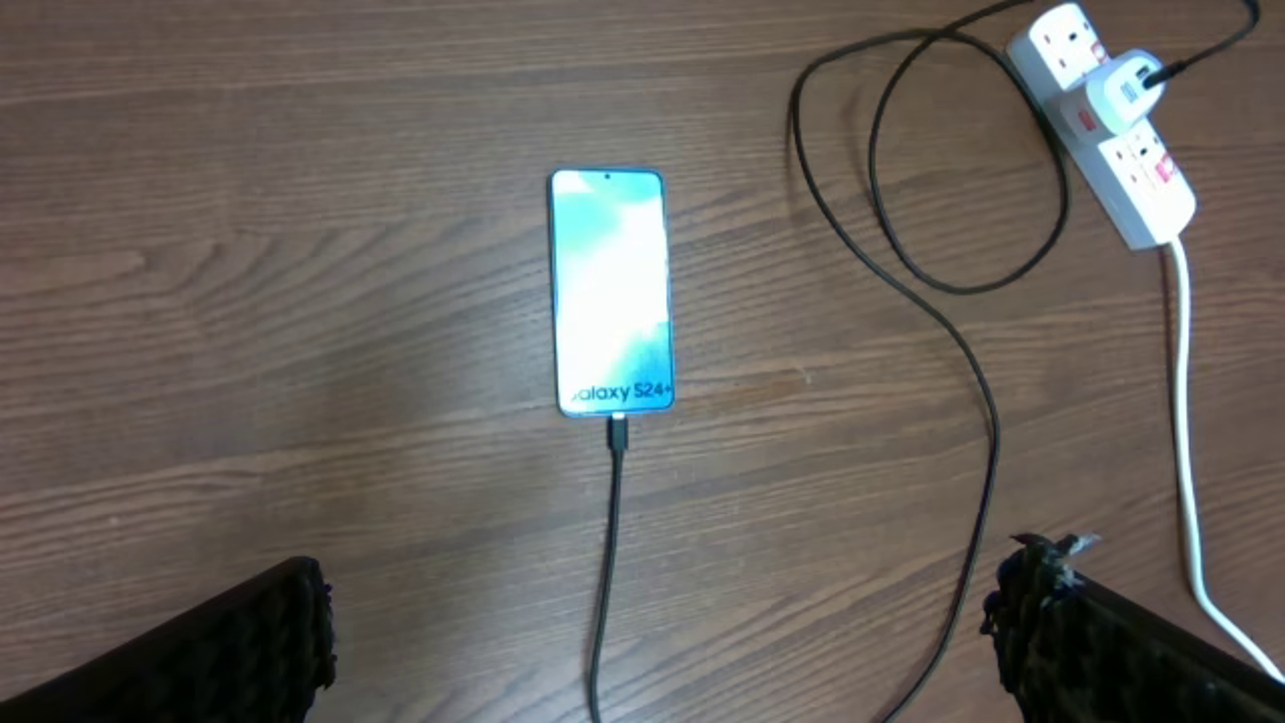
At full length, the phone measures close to 16 centimetres.
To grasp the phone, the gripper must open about 8 centimetres.
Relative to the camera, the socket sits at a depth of 51 centimetres.
